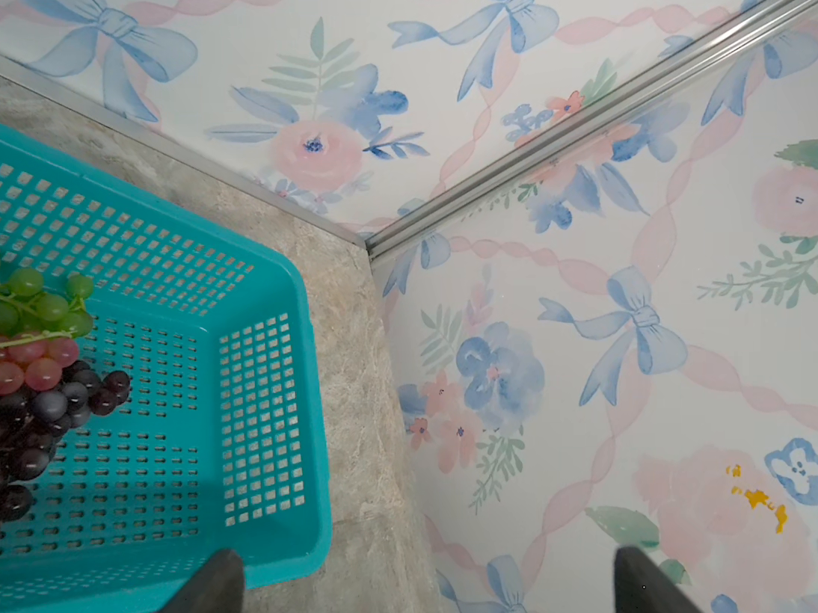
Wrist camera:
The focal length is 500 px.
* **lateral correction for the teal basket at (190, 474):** left
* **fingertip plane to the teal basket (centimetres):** 25.7
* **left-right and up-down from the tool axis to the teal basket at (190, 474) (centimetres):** 20.9 left, then 24.7 down
